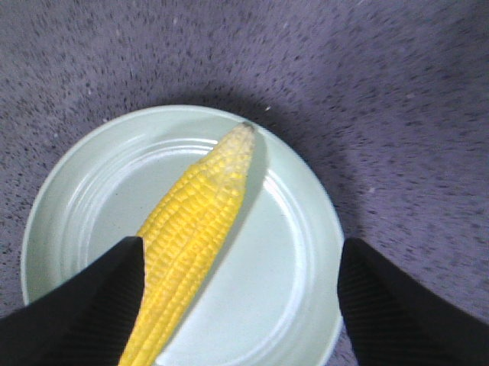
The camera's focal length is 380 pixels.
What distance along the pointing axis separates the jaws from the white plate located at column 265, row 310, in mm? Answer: 76 mm
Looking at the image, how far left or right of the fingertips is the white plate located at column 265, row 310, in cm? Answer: 1.4 cm to the right
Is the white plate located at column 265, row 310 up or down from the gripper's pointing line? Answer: down
